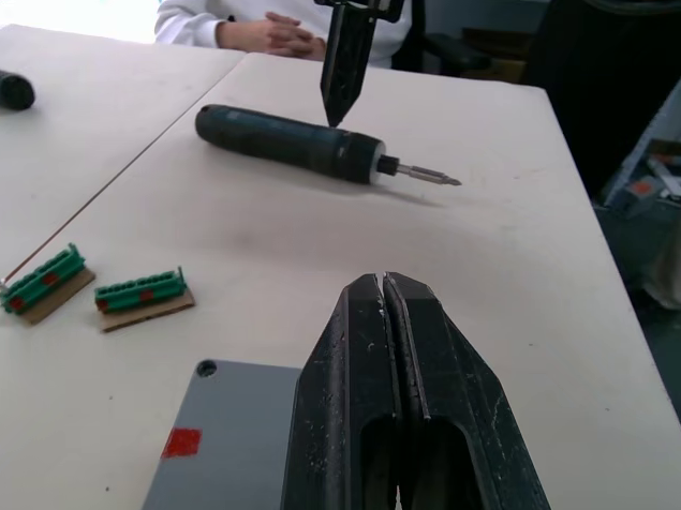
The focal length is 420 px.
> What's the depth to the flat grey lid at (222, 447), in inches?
Its depth is about 5in.
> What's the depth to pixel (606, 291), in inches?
Its depth is about 11in.
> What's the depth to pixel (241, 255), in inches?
Its depth is about 11in.
